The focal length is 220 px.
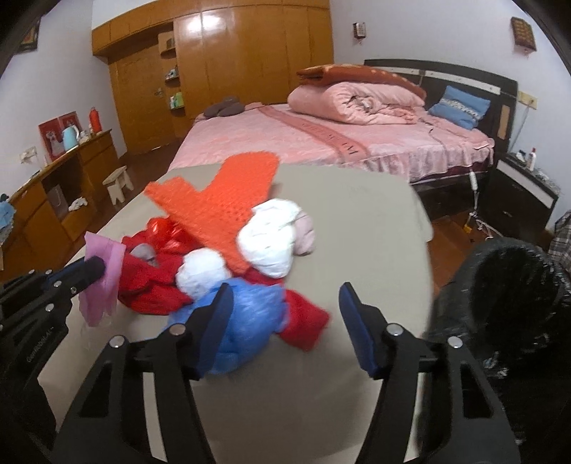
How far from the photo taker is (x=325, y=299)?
197 mm

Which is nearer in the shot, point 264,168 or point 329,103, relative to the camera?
point 264,168

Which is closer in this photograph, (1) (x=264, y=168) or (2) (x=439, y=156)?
(1) (x=264, y=168)

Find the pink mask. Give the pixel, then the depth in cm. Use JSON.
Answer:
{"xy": [107, 277], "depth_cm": 12.7}

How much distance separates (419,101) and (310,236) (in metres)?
1.332

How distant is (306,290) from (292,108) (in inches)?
56.40

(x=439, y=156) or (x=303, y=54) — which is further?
(x=303, y=54)

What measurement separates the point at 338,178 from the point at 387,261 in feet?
0.655

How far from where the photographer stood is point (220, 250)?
19.0 cm

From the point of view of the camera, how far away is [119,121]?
98.50 inches

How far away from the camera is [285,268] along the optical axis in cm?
19.1

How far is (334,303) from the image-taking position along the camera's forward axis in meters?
0.192

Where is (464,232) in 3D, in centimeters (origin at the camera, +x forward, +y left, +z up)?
(95.0, -101.9, 0.9)

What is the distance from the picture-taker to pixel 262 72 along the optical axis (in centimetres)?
245.7

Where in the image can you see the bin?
(506, 285)

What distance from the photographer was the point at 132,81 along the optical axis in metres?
2.178

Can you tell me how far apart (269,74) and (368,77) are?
91.12 inches

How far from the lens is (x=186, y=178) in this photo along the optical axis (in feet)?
1.453

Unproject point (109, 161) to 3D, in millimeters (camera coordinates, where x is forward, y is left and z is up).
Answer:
(1652, 1866, 766)
